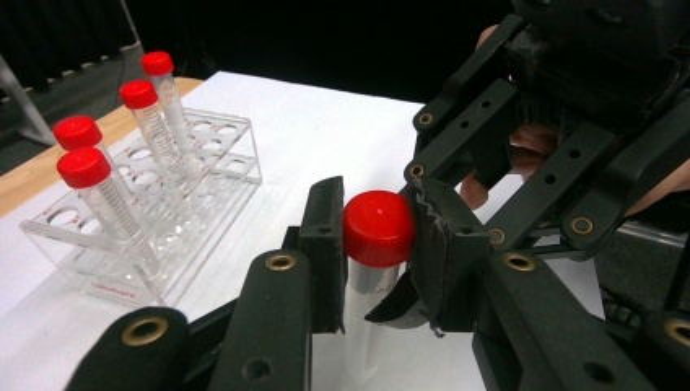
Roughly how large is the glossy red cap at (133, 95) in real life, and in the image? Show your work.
True size ≈ 2.0 cm
Edge pixels: (122, 99), (153, 89)
Size in pixels = √((153 - 122)² + (99 - 89)²) = 33 px
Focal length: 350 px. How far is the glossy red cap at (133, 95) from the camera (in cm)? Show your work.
Depth = focal length × true size / size in pixels = 350 × 2.0 / 33 = 21.2 cm
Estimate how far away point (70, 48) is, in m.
1.897
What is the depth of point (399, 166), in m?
0.372
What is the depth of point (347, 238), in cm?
8.8
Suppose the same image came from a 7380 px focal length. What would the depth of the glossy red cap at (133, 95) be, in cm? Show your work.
Depth = focal length × true size / size in pixels = 7380 × 2.0 / 33 = 447.3 cm
